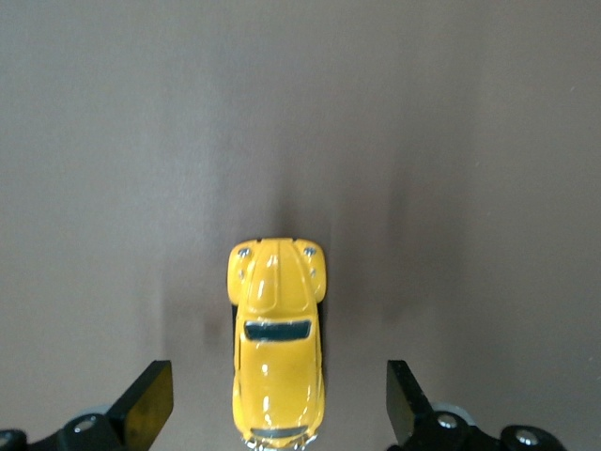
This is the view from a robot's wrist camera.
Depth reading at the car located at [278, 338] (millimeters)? 162 mm
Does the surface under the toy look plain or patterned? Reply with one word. Plain
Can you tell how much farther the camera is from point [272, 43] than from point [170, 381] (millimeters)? 28 mm
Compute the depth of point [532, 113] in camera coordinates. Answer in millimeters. 193 mm
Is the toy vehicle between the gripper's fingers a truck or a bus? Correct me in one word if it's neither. Car
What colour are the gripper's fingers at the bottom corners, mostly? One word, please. Black
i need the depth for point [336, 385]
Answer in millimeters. 197 mm
